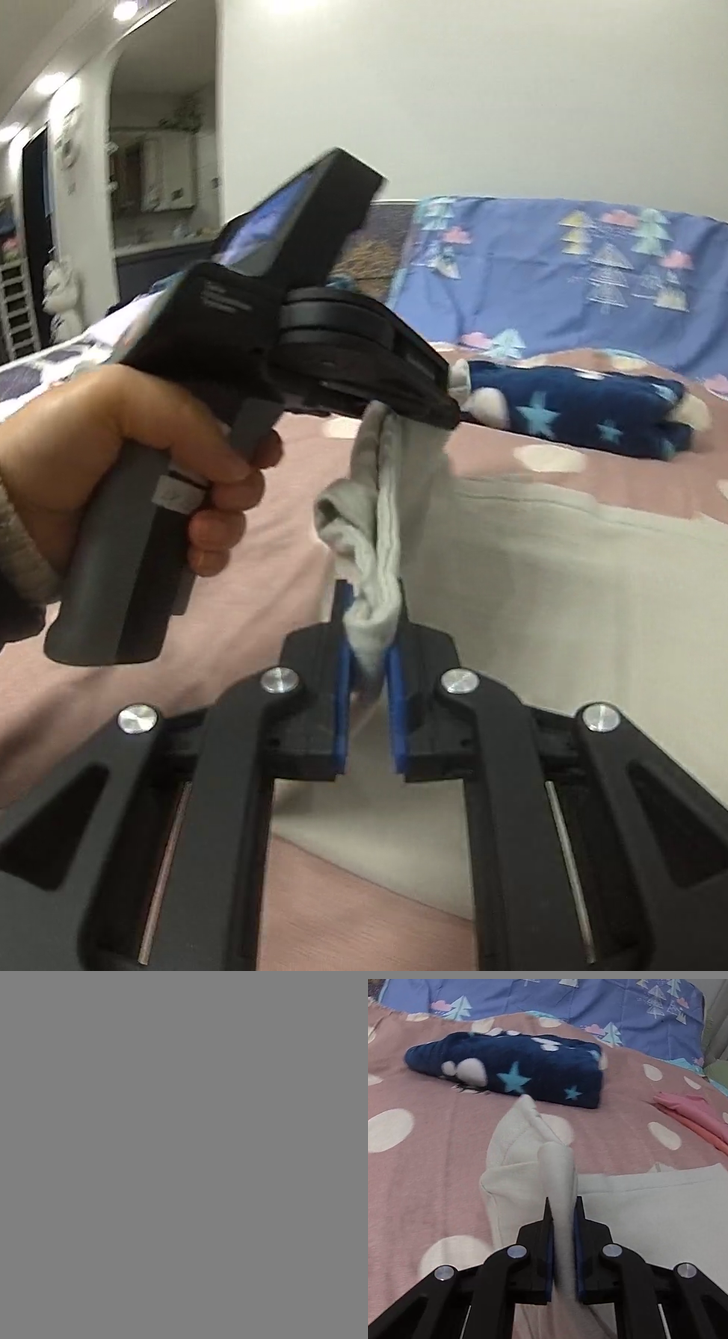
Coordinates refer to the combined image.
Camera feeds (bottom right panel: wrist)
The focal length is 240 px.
Which is farther from the spot the photo was taken from, the folded navy star blanket seen at <509, 1069> or the pink garment seen at <706, 1124>? Answer: pink garment
Between the spot at <537, 1212> and the spot at <451, 1132>, which is nearer the lens? Answer: spot at <537, 1212>
Find the depth of the spot at <607, 980>. In cm, please. Answer: 79.5
Of the two, the spot at <445, 1274> and the spot at <642, 1132>, which one is farther back? Answer: spot at <642, 1132>
